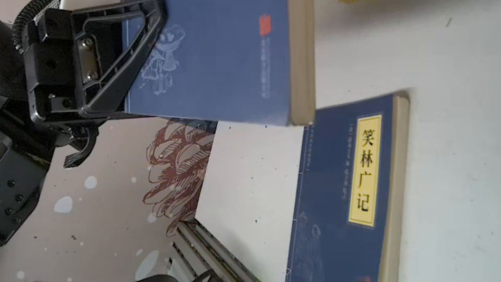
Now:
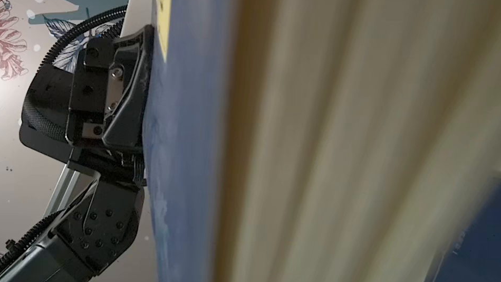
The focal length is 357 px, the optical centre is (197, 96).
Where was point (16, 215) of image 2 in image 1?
out of view
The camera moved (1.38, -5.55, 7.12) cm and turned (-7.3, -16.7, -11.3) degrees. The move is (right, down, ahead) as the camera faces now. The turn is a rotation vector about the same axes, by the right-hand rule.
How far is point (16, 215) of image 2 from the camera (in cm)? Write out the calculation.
Match in image 1: out of view, so can't triangulate
Estimated depth ≈ 67.3 cm
